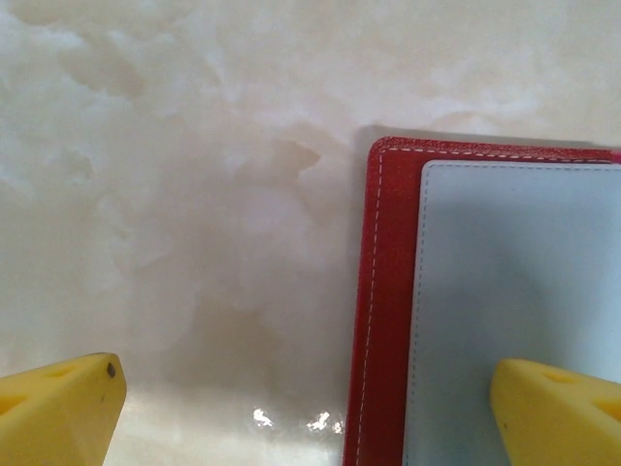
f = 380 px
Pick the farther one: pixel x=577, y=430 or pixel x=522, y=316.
Pixel x=522, y=316

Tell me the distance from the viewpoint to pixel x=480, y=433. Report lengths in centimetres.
Roughly 9.6 centimetres

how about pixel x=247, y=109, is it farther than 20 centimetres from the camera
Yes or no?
No

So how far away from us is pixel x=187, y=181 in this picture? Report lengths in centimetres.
Roughly 11.1 centimetres

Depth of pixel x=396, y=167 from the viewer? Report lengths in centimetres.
Roughly 9.6 centimetres

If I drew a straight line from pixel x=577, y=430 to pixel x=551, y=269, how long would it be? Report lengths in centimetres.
Roughly 3.7 centimetres

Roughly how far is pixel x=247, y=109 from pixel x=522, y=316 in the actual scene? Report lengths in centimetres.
Roughly 9.0 centimetres

